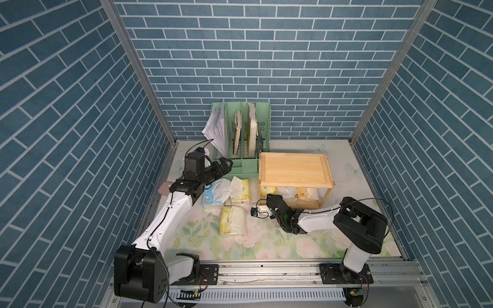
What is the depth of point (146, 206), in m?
0.985
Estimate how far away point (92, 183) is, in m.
0.648
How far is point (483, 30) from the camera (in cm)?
55.8
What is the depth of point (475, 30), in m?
0.578
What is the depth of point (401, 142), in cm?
86.4
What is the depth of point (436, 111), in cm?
69.9
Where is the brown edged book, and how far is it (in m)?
(238, 129), 1.011 m
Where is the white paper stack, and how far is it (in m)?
(215, 129), 0.923 m
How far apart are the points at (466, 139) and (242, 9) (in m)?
0.895
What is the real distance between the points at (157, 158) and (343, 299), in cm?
111.0
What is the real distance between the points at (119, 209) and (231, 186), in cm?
47.4
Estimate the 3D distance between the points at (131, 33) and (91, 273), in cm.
93.0
